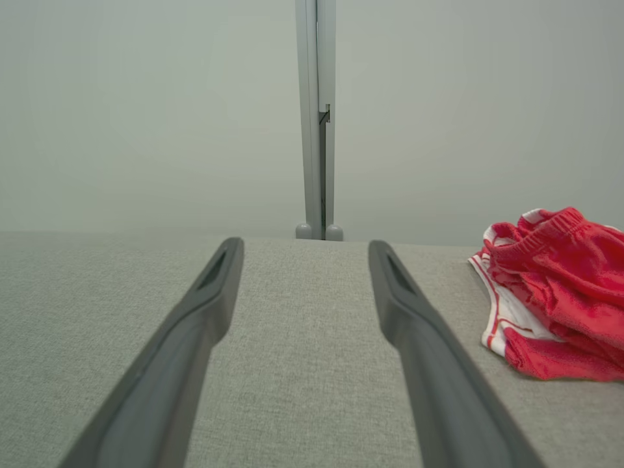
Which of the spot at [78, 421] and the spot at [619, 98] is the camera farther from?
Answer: the spot at [619, 98]
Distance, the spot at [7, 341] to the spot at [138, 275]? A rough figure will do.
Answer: around 12 centimetres
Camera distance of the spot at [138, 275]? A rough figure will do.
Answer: around 34 centimetres
